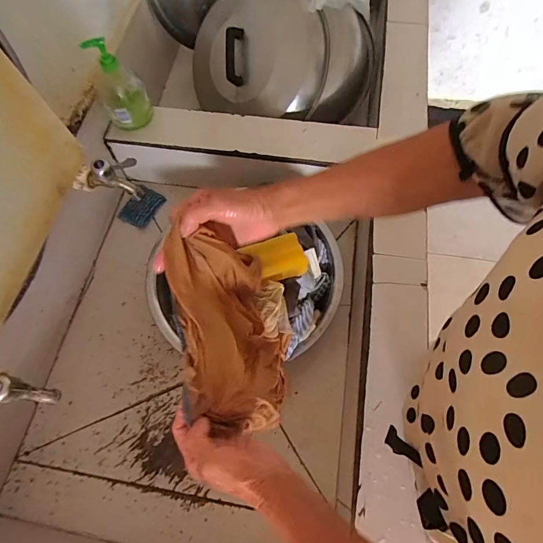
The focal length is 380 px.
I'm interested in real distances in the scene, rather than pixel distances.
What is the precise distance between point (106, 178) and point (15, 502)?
1.796 feet

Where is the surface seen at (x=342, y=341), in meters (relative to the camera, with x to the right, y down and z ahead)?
(0.138, 0.135, 0.732)

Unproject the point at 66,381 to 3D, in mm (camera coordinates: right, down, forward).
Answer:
(-376, 202, 695)

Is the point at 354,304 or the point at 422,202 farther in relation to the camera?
the point at 354,304

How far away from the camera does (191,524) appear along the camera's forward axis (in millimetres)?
601

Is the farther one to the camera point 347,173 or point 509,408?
point 347,173

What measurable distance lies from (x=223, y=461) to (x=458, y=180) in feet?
1.10

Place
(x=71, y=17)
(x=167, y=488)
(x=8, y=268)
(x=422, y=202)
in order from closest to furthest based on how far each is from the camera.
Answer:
(x=422, y=202), (x=8, y=268), (x=167, y=488), (x=71, y=17)

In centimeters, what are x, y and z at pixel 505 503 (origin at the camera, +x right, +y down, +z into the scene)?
(11.8, 11.7, 19.1)

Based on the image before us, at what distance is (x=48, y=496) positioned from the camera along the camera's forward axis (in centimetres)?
62.1

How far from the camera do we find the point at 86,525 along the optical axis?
0.60m

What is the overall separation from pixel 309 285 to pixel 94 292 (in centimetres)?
45.2

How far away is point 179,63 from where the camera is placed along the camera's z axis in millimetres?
995

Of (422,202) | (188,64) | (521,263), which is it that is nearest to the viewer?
(521,263)

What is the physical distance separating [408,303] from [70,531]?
645mm

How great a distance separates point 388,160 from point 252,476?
1.058 feet

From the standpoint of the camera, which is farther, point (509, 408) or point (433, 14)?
point (433, 14)

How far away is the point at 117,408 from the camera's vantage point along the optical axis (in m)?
0.68

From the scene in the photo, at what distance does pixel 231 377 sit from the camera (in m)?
0.43

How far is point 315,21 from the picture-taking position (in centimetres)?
74.2

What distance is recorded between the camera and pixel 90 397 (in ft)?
2.26

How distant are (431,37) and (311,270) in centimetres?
118.3

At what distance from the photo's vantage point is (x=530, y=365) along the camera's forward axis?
20.1 centimetres
